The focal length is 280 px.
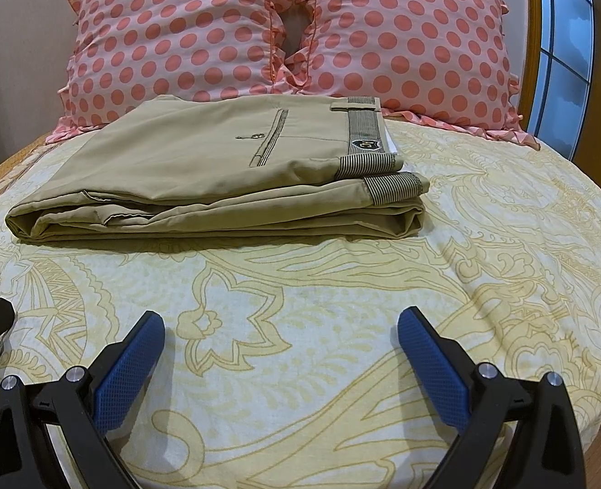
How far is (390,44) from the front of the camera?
32.3 centimetres

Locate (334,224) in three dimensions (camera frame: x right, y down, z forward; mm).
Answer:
(19, -11, 157)

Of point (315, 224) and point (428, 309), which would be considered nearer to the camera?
point (428, 309)

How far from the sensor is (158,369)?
0.311 feet

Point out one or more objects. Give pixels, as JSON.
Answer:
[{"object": "window", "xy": [565, 42]}]

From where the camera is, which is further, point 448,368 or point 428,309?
point 428,309

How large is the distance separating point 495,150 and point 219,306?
1.335 ft

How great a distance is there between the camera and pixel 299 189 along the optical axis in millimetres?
147

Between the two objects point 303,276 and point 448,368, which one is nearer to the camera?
point 448,368

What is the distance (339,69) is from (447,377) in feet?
1.382

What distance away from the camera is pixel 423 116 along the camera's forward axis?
38.1 cm

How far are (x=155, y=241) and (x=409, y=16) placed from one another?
0.449 meters

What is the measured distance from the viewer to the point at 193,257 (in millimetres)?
144

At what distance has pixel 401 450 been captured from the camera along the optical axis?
0.245 feet

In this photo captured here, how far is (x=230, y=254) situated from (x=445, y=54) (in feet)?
1.408

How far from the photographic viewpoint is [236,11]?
1.058ft

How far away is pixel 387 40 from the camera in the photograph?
32.0cm

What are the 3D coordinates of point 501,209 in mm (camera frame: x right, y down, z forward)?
(172, -27, 192)
